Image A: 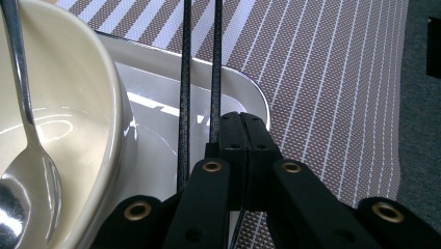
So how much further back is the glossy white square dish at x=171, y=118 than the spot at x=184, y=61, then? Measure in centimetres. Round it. 2 cm.
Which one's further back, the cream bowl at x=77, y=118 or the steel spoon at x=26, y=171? The cream bowl.
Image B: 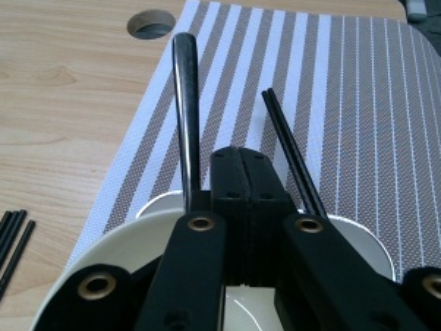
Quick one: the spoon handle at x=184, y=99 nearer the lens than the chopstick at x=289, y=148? Yep.
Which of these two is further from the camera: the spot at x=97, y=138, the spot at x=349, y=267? The spot at x=97, y=138.
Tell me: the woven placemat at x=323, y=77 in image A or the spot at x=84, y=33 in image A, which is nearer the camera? The spot at x=84, y=33 in image A.
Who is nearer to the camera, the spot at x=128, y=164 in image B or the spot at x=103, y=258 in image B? The spot at x=103, y=258 in image B.
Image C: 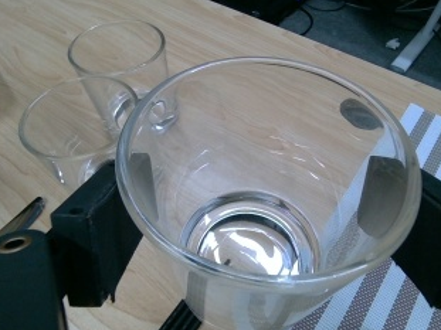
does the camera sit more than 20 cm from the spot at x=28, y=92 Yep.
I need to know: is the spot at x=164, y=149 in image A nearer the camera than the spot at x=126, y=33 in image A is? Yep.
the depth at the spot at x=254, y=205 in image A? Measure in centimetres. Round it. 8 cm.
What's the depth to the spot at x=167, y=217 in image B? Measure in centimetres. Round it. 14 cm.
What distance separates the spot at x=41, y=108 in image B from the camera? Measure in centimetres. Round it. 27 cm.
